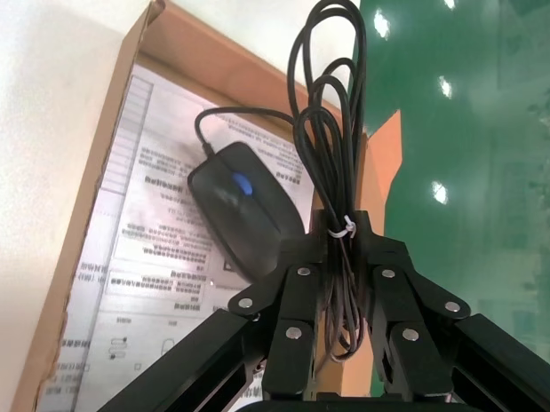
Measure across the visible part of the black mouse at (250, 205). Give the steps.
Real span ≈ 6.0 cm
Edge pixels: (211, 236), (279, 184)
Span in pixels = √((279 - 211)² + (236 - 184)²) = 86 px
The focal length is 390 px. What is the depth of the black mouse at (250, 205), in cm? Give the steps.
Distance = focal length × real span / span in pixels = 390 × 6.0 / 86 = 27.2 cm
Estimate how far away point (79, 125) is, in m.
0.222
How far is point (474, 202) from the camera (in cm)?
202.0
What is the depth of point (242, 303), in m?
0.100
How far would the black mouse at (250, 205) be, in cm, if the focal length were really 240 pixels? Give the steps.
Distance = focal length × real span / span in pixels = 240 × 6.0 / 86 = 16.7 cm
